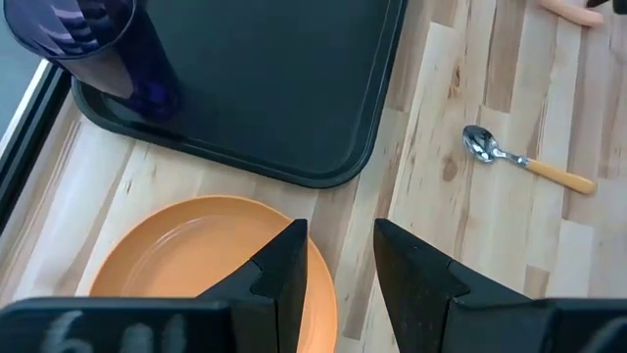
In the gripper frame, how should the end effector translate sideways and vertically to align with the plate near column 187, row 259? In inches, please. 6.0 in left; 5.7 in down
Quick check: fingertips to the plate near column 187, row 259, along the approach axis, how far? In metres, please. 0.200 m
